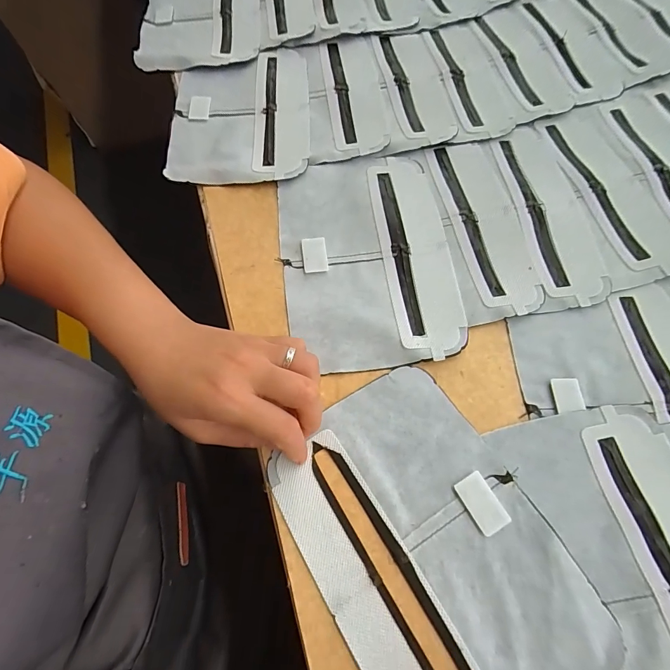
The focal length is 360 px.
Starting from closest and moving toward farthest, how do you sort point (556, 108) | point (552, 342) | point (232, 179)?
point (552, 342) → point (232, 179) → point (556, 108)

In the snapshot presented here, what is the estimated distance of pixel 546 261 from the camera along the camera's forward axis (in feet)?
0.936

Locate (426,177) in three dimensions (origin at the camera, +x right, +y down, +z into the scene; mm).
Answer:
(80, -138, 317)

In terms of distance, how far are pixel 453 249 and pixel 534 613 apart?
0.241 metres

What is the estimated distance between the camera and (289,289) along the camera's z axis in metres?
0.278

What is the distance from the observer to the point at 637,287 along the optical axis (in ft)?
0.903

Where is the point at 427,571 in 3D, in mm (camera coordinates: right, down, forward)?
(54, 137, 209)

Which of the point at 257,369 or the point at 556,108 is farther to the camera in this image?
the point at 556,108

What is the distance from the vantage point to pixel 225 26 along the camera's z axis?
377 millimetres

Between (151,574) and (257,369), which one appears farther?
(151,574)

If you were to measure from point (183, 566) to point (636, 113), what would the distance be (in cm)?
59.2

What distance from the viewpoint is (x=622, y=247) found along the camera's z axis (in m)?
0.289

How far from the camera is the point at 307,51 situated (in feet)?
1.255

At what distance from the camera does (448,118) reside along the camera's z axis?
1.104 ft

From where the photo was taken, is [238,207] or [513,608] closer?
[513,608]

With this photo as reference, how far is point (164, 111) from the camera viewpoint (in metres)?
1.047

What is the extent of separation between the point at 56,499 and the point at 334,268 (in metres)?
0.219

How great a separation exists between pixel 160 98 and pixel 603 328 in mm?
1215

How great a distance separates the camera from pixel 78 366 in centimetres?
20.2

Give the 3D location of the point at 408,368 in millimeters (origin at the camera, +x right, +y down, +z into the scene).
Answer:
(52, 24, 256)

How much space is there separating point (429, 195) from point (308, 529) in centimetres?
26.8

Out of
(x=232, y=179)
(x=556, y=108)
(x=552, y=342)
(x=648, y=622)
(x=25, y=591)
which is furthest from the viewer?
(x=556, y=108)

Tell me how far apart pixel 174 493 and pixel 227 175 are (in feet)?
0.949
